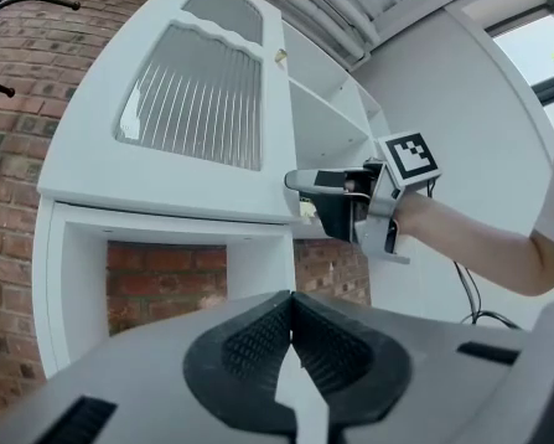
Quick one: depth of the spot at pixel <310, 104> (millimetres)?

about 426 millimetres

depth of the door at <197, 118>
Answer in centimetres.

about 20.6 centimetres

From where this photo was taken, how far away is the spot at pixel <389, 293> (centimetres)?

about 76.6 centimetres

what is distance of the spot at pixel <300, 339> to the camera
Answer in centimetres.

about 10.1 centimetres

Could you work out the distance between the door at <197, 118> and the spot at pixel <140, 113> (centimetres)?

about 6.9 centimetres

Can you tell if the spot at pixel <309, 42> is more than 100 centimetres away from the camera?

no

